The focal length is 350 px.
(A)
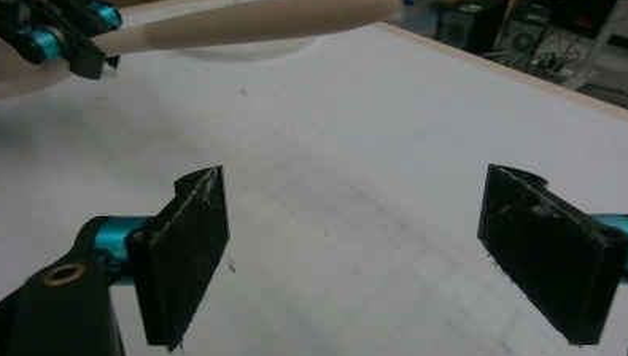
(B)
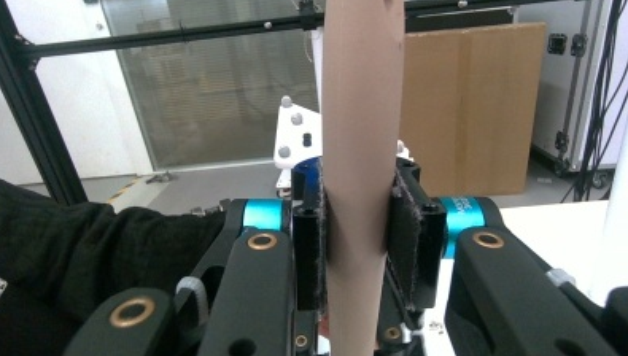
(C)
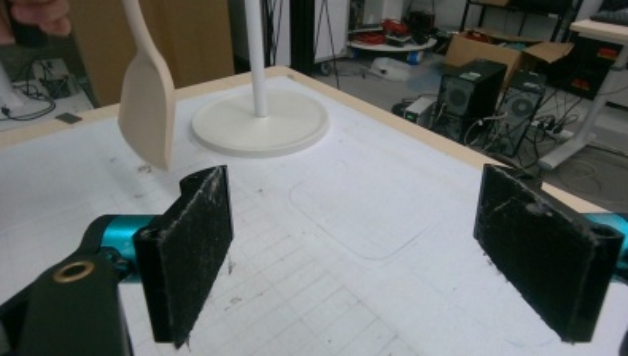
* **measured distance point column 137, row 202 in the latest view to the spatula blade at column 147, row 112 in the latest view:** 12.4 centimeters
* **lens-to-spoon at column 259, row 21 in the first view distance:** 13.3 centimeters
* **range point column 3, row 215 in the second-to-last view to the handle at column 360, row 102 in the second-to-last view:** 38.1 centimeters
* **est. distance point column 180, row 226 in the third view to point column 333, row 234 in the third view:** 28.7 centimeters
